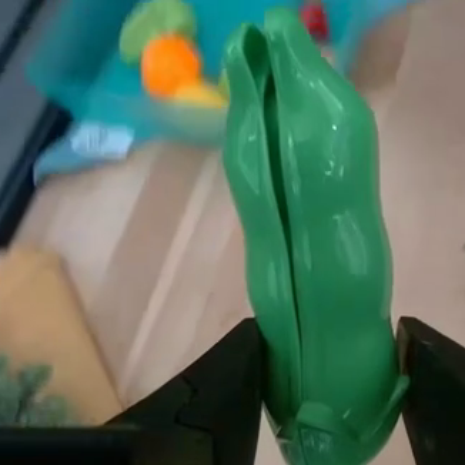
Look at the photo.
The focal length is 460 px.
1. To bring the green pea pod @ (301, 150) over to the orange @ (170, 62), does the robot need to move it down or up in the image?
up
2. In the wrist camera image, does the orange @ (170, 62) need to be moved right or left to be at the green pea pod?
right
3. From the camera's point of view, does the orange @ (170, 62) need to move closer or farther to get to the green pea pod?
closer
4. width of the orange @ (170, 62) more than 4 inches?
no
